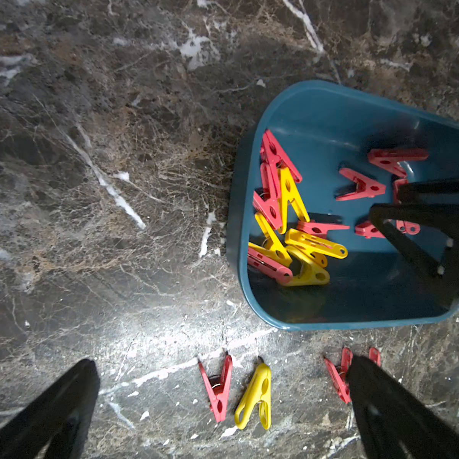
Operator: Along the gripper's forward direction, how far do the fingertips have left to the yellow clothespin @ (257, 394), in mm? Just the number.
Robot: 87
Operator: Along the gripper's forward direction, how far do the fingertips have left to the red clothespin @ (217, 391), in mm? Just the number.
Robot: 85
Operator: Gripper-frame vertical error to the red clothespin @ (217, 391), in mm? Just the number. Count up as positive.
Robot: -150
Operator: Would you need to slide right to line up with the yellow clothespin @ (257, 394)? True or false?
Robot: True
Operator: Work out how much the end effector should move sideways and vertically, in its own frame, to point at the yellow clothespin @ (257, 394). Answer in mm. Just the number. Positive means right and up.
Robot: [36, -158]
